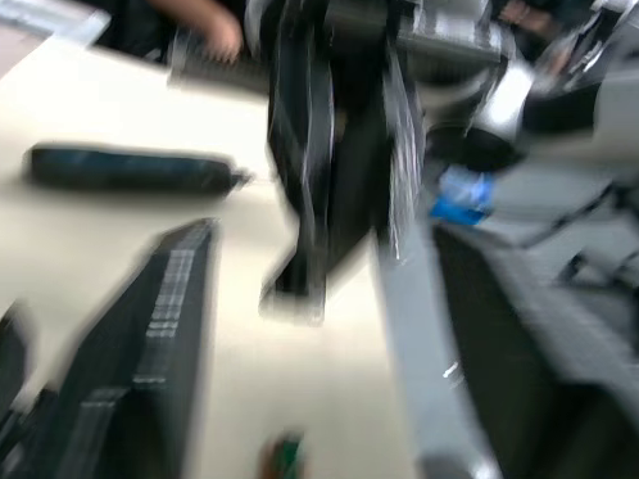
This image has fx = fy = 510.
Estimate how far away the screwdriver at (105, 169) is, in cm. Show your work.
True size: about 18.8 cm
Edges: (24, 162), (248, 182)
Apparent size = sqrt((248 - 24)^2 + (182 - 162)^2) = 225 px
Depth = focal length * true size / apparent size = 510 * 18.8 / 225 = 42.6 cm
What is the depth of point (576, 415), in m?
0.059
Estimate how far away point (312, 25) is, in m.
0.132
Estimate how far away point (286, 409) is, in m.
0.307
